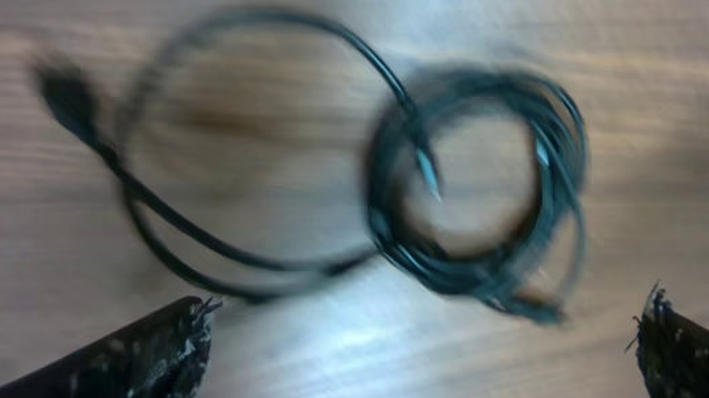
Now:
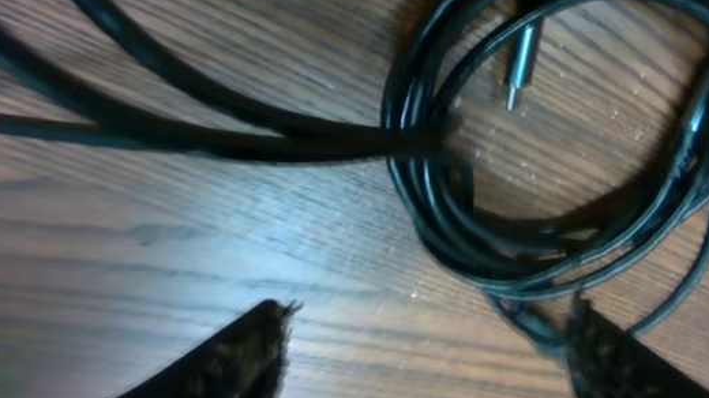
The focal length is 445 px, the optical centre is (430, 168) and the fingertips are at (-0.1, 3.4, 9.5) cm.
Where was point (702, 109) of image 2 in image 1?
[544, 153]
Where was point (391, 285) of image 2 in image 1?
[422, 319]
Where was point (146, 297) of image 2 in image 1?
[282, 388]
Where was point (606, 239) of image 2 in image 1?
[523, 240]
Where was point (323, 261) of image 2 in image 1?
[377, 322]
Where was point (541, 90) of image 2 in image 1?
[453, 178]
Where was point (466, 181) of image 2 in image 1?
[434, 242]
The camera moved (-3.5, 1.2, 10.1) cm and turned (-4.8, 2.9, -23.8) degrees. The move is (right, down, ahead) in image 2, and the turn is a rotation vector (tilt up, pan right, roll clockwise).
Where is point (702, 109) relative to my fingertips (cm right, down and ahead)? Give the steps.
Same point in image 1: (544, 153)
Lens distortion: small
With the camera's turn undone = (544, 153) rotated by (4.8, -2.9, 23.8) degrees = (525, 159)
Shift in x = 525 - 702 = -177 px
Pixels from centre = 525 - 430 = 95 px
Depth = (focal length * move right - pixels from centre * move ahead) / shift = (445 * (-3.5) - 95 * 10.1) / (-177) = (-1557.5 - 959.5) / (-177) = -2517 / (-177) = 14.2 cm
Right of the camera = (x - centre x) * depth / focal length = (702 - 430) * 14.2 / 445 = 8.7 cm
Down from the camera = (y - centre y) * depth / focal length = (109 - 168) * 14.2 / 445 = -1.9 cm
From the fingertips = (right, down, depth) - fingertips = (8.7, -1.9, 14.2) - (-0.1, 3.4, 9.5) = (8.8, -5.3, 4.7) cm
Is that point where the fingertips would close? no
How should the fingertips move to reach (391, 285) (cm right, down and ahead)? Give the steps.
Same point in image 1: (422, 319)
Lens distortion: small
With the camera's turn undone = (422, 319) rotated by (4.8, -2.9, 23.8) degrees = (349, 260)
Shift in x = 349 - 391 = -42 px
Pixels from centre = 349 - 430 = -81 px
Depth = (focal length * move right - pixels from centre * move ahead) / shift = (445 * (-3.5) - (-81) * 10.1) / (-42) = (-1557.5 - (-818.1)) / (-42) = -739.4 / (-42) = 17.6 cm
Right of the camera = (x - centre x) * depth / focal length = (391 - 430) * 17.6 / 445 = -1.5 cm
Down from the camera = (y - centre y) * depth / focal length = (285 - 168) * 17.6 / 445 = 4.6 cm
From the fingertips = (right, down, depth) - fingertips = (-1.5, 4.6, 17.6) - (-0.1, 3.4, 9.5) = (-1.4, 1.2, 8.1) cm
Is that point where the fingertips would close? no
